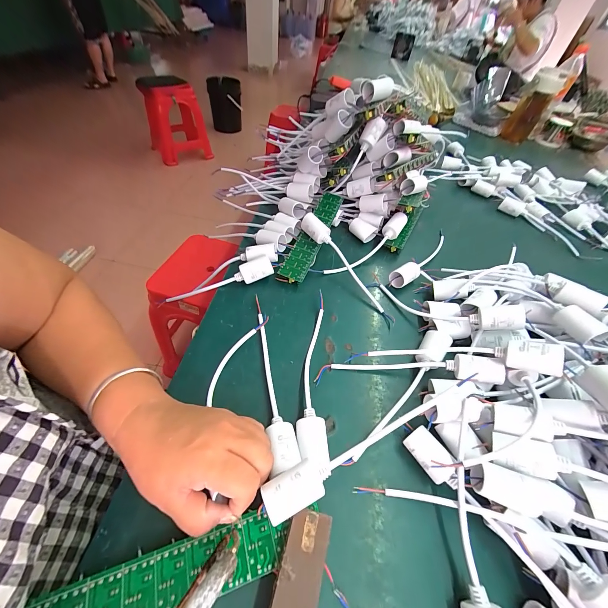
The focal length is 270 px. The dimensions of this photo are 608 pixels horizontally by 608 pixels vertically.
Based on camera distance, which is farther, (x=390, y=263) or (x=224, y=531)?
(x=390, y=263)

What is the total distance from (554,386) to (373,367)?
18.3cm

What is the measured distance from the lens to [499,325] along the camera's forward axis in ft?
1.037

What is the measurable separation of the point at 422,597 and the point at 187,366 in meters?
0.290

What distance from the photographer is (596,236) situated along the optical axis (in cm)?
54.1

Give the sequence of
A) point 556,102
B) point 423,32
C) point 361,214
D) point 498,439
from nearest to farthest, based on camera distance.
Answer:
point 498,439, point 361,214, point 556,102, point 423,32

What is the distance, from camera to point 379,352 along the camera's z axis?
320 millimetres

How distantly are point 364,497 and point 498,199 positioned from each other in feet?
2.212

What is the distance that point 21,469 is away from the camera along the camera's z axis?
164 millimetres

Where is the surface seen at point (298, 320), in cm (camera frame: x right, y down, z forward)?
(-0.8, 2.2, 36.6)

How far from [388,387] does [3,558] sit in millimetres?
316

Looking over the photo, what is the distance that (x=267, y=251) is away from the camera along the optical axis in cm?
39.5

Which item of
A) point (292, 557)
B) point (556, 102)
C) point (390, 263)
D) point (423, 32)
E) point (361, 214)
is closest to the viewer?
point (292, 557)

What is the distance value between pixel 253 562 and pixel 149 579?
0.235ft

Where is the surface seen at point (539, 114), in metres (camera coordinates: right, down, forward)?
(0.705, -0.566, 0.818)

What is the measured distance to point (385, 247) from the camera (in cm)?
46.8

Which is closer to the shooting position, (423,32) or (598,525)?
(598,525)

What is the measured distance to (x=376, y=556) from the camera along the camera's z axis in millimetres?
223

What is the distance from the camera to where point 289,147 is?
2.016 ft

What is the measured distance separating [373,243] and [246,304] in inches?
9.89

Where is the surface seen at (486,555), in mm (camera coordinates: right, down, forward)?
(154, 212, 230)

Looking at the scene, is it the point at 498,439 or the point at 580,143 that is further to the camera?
the point at 580,143

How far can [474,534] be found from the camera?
237 mm
